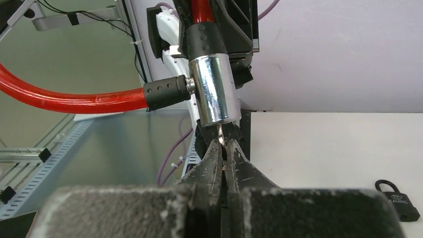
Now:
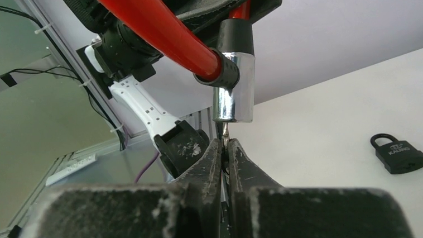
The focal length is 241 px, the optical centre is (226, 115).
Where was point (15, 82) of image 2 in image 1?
[77, 23]
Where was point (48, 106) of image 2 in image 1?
[94, 50]
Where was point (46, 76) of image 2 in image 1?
[105, 25]
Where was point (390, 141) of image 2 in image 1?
[392, 190]
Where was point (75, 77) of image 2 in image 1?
[130, 34]
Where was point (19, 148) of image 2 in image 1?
[55, 78]
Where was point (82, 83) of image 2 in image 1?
[134, 41]
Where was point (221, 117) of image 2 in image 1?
moved
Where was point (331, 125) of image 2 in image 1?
[344, 156]
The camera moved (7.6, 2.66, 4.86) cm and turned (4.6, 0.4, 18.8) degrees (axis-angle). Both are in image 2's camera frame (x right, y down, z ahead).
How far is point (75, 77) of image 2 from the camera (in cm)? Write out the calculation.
Match in image 1: (130, 34)
Lens distortion: small
Corrected for the turn = (130, 34) rotated by (-4.6, -0.4, -18.8) degrees = (112, 89)
Parallax in x = 112 - 75 = 37 px
Pixels from centre = 112 - 226 = -114 px
Depth = (focal length × move right - pixels from centre × move ahead) / parallax = (241 × 7.6 - (-114) × 4.86) / 37 = (1831.6 - (-554.04)) / 37 = 2385.64 / 37 = 64.5 cm
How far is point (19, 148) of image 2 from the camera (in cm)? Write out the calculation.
Match in image 1: (55, 78)
Lens distortion: small
Corrected for the turn = (55, 78) rotated by (-4.6, -0.4, -18.8) degrees = (53, 155)
Parallax in x = 53 - 19 = 34 px
Pixels from centre = 53 - 226 = -173 px
Depth = (focal length × move right - pixels from centre × move ahead) / parallax = (241 × 7.6 - (-173) × 4.86) / 34 = (1831.6 - (-840.78)) / 34 = 2672.38 / 34 = 78.6 cm
